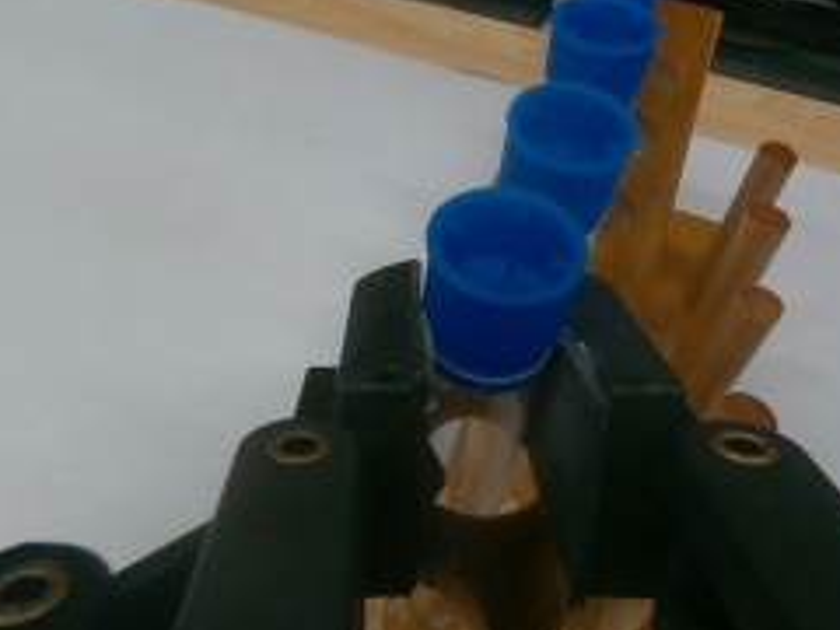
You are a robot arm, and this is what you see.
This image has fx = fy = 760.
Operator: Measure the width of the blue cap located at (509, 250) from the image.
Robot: 15 millimeters.
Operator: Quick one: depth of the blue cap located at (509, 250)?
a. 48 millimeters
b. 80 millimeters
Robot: b
